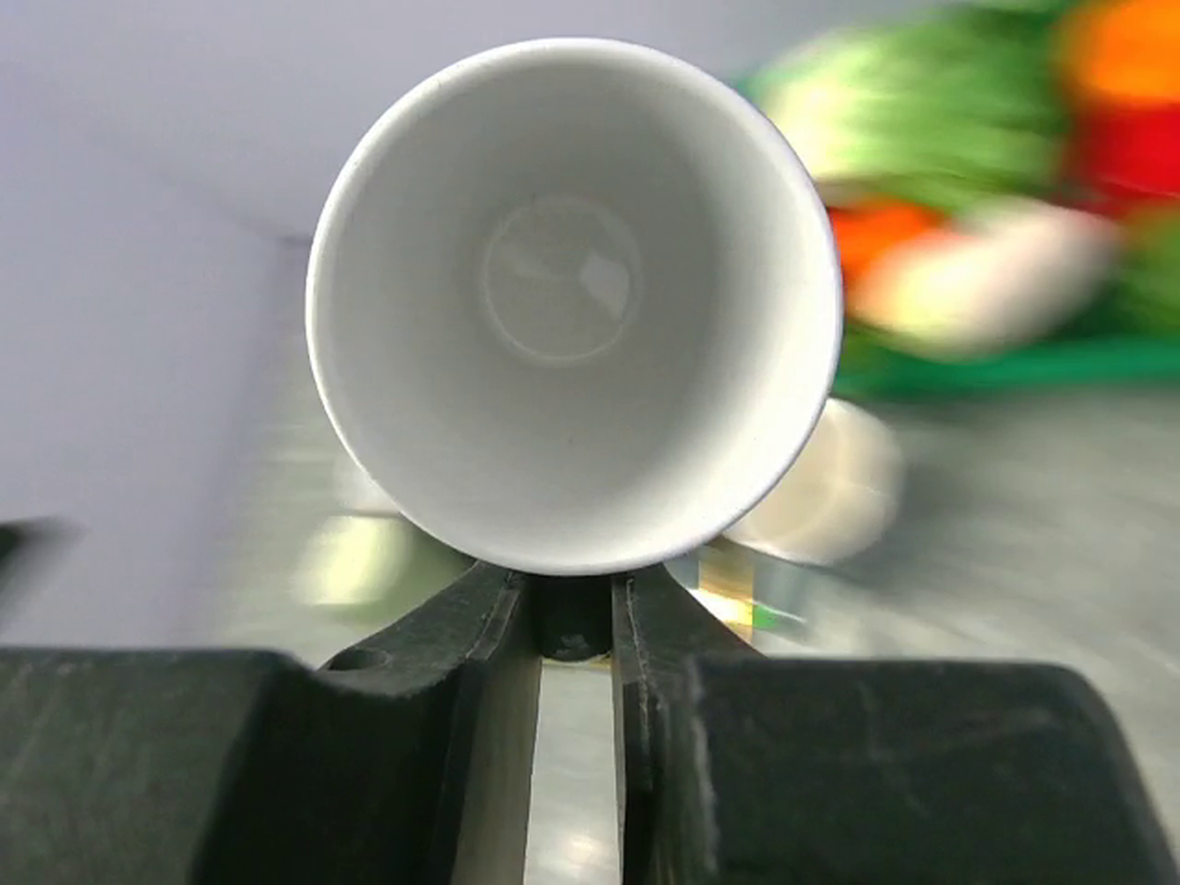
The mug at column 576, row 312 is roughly 69mm across.
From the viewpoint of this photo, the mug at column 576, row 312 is 164mm away.
